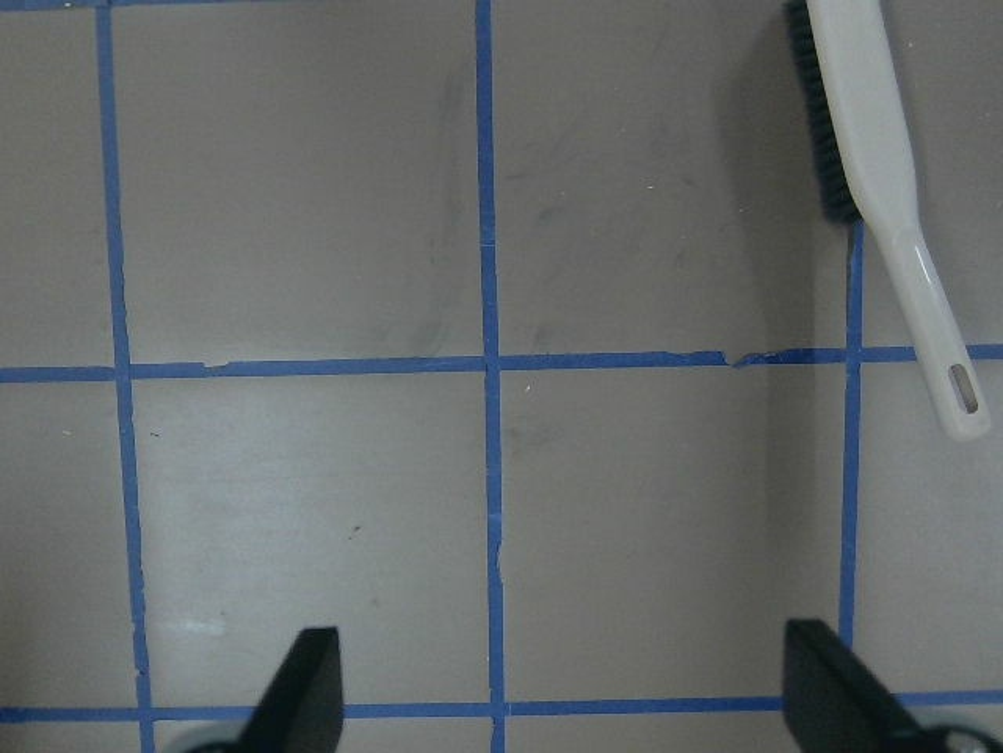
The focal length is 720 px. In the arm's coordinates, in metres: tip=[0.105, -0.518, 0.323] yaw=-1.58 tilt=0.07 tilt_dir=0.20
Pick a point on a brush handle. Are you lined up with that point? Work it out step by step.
Brush handle: at (952, 383)
Spot straight below the gripper: (532, 449)
Offset right in the image ≈ 0.229 m
Offset up in the image ≈ 0.043 m
Image right, in the arm's axes = (cos(yaw), sin(yaw)) = (cos(-1.58), sin(-1.58)) = (-0.009, -1.000)
Image up, in the arm's axes = (-sin(yaw), cos(yaw)) = (1.000, -0.009)
Move = offset right × image right + offset up × image up = 0.229 × (-0.009, -1.000) + 0.043 × (1.000, -0.009) = (0.041, -0.229) m
Goal = tip + move = (0.105, -0.518) + (0.041, -0.229) = (0.146, -0.747) m
Length of the move = √(0.041² + (-0.229)²) = 0.233 m
Lined up (within 0.02 m)? 0.233 ≥ 0.02, so no
